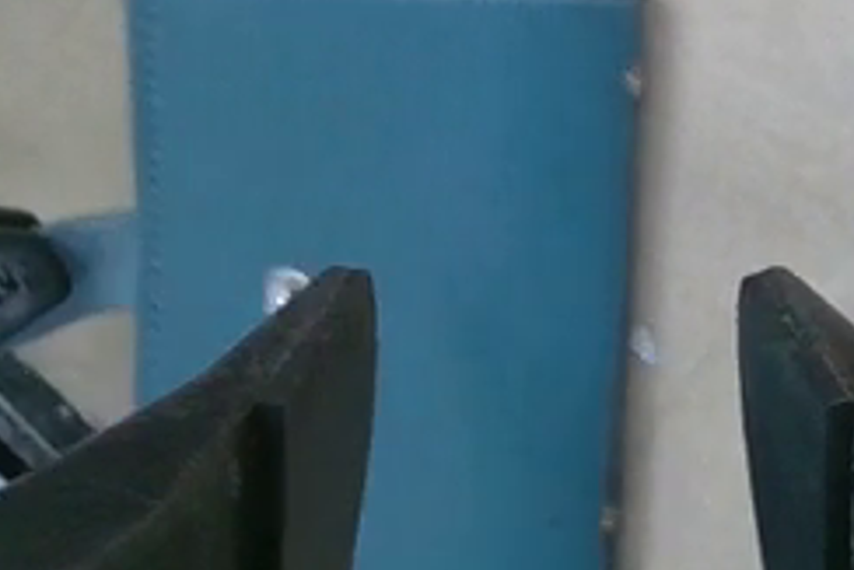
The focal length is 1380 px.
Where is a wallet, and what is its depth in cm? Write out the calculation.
Location: (414, 127)
Endpoints: (127, 275), (626, 300)
Span in the image = sqrt((626 - 127)^2 + (300 - 275)^2) = 500 px
Actual span ≈ 8.1 cm
Depth = focal length * actual span / span in the image = 1380 * 8.1 / 500 = 22.4 cm
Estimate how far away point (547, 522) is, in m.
0.221
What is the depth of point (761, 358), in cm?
13.8
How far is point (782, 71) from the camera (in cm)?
20.9
